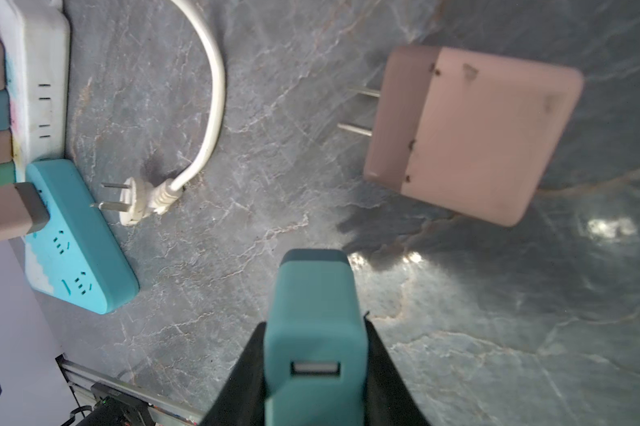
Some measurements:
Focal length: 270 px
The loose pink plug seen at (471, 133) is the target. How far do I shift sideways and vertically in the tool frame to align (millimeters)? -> Shift 44 mm right and 67 mm up.
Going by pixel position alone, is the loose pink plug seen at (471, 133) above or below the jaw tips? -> The loose pink plug seen at (471, 133) appears above the jaw tips in the photo.
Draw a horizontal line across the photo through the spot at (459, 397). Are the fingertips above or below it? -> The fingertips appear above the spot at (459, 397) in the photo.
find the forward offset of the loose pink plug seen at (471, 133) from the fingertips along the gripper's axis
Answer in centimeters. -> Approximately 1.1 cm.
